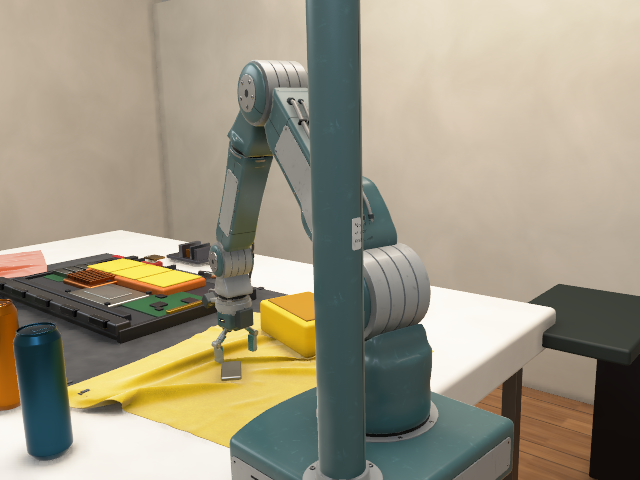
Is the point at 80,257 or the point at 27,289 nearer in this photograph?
the point at 27,289

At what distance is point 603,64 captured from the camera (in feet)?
7.742

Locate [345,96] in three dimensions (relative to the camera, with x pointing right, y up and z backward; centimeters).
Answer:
(2.4, 13.4, -57.2)

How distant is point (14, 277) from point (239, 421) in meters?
1.304

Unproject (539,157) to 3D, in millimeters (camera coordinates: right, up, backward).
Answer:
(927, 348, -2580)

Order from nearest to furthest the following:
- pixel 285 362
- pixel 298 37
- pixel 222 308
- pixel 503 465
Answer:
pixel 503 465 → pixel 222 308 → pixel 285 362 → pixel 298 37

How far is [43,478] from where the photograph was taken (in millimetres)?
870

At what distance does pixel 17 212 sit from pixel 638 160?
10.622ft

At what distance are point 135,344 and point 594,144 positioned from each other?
1.943 metres

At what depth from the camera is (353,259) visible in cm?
60.6

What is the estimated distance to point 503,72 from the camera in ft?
8.594

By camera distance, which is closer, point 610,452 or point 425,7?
point 610,452

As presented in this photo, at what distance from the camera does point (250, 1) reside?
138.09 inches

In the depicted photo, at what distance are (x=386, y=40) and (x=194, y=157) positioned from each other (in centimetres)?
165.6

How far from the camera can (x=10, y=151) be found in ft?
11.504

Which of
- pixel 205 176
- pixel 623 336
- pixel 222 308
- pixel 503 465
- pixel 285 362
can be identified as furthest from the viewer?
pixel 205 176

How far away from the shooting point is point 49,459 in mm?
913

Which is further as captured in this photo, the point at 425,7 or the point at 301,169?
the point at 425,7

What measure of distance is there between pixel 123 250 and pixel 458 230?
4.952 feet

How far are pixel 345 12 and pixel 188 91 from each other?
3.634 m

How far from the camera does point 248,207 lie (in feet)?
3.552

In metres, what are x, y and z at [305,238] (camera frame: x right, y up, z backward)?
(-0.084, 0.009, -3.537)

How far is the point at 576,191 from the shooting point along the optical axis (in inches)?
98.61
